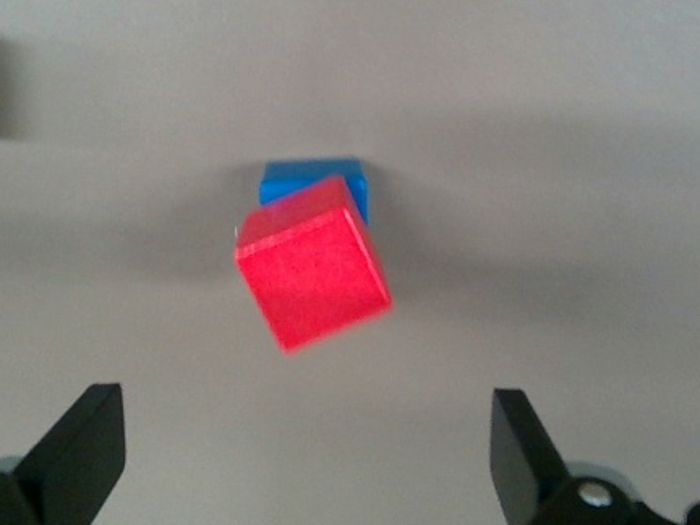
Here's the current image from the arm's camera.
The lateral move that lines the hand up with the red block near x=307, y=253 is 0.8 cm left.
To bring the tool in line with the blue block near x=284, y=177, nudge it left.
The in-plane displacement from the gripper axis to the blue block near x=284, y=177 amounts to 2.2 cm left and 4.3 cm up.
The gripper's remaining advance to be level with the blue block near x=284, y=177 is 14.3 cm.
